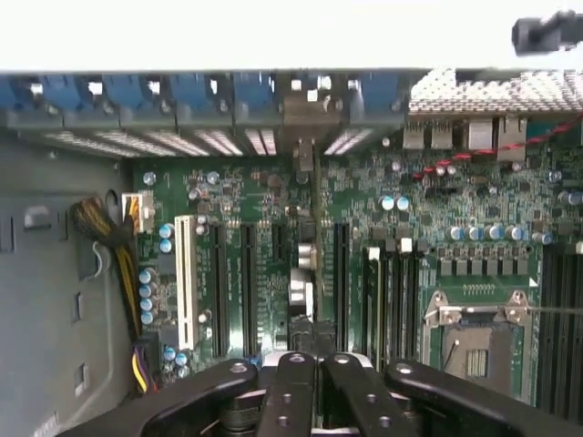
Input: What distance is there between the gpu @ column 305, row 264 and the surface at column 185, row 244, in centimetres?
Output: 8.9 cm.
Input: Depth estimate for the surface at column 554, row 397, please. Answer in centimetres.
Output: 24.9 cm.
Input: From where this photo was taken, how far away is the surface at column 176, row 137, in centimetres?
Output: 15.5 cm.
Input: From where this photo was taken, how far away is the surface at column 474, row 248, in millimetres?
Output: 241 mm.
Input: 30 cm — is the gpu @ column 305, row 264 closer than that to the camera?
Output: Yes.
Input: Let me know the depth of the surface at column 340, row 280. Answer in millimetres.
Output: 237 mm.
